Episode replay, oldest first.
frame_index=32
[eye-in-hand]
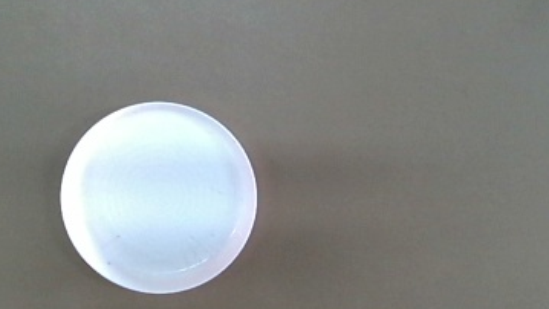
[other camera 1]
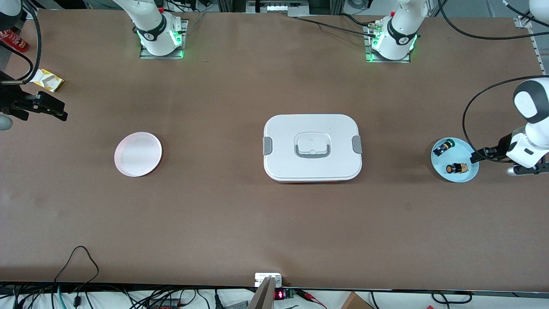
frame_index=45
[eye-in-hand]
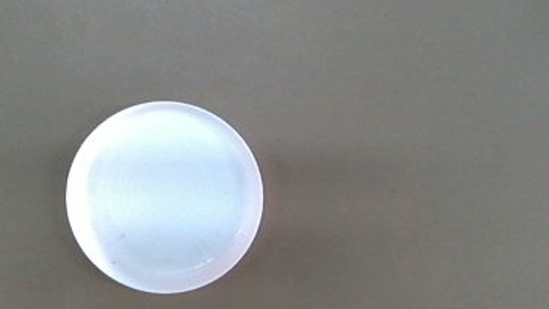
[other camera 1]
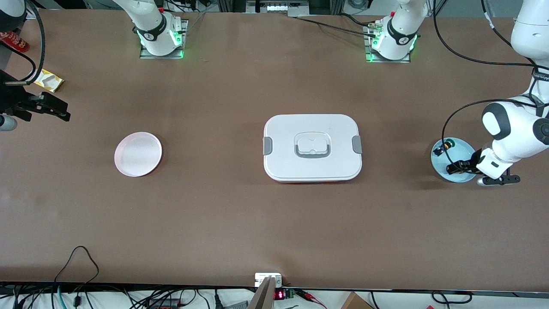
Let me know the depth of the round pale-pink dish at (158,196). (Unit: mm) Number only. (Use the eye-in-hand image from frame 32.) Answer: 569
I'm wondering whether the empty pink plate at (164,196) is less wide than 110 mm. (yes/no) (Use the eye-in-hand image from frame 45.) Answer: No
